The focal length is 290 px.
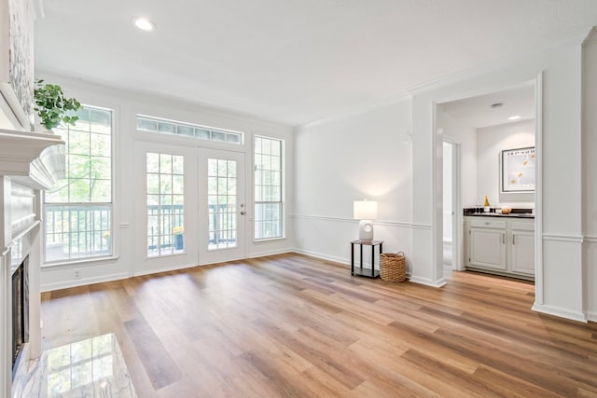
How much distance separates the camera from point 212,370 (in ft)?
6.51

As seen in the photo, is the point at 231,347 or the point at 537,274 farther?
the point at 537,274

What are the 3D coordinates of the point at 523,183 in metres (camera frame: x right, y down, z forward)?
(3.65, -0.26, 4.75)

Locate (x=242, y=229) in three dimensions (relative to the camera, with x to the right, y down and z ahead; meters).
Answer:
(-1.04, 0.57, 5.46)

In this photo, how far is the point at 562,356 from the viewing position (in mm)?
2125

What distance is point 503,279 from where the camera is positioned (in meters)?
4.18

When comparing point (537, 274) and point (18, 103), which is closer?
point (18, 103)

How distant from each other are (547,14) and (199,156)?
14.8 ft

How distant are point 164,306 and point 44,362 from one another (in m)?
1.12

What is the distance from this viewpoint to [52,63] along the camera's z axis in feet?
10.8

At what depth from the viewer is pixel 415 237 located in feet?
13.1

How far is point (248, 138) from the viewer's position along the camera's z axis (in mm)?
5512

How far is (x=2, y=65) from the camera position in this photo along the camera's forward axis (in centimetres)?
100

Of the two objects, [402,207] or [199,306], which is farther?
[402,207]

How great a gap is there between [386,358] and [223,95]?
3.84 meters

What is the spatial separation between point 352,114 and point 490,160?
252 centimetres

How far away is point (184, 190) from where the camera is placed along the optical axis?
4.73 metres

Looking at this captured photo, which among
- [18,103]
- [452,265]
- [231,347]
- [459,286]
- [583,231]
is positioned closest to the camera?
[18,103]

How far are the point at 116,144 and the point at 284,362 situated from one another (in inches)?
145

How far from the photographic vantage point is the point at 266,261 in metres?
5.25

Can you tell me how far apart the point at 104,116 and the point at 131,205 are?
4.16 feet

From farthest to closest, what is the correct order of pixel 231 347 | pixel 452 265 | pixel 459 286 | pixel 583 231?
pixel 452 265 → pixel 459 286 → pixel 583 231 → pixel 231 347

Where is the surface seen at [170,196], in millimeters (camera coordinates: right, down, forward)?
(-2012, -44, 4594)
